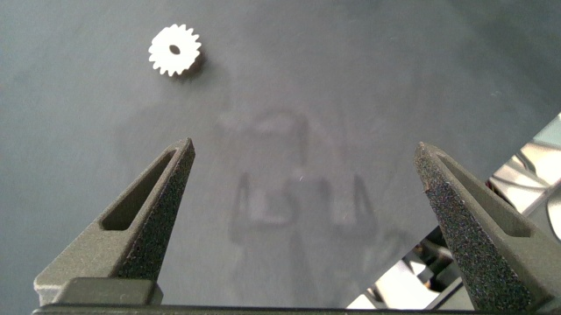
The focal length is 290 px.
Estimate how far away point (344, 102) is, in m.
0.271
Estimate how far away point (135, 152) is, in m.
0.269
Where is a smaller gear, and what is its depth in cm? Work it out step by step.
Location: (173, 48)
Edge pixels: (156, 68), (192, 32)
Span in the image = sqrt((192 - 156)**2 + (68 - 32)**2) = 51 px
Actual span ~ 4.6 cm
Depth = focal length * actual span / span in the image = 290 * 4.6 / 51 = 26.2 cm
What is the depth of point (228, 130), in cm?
27.0
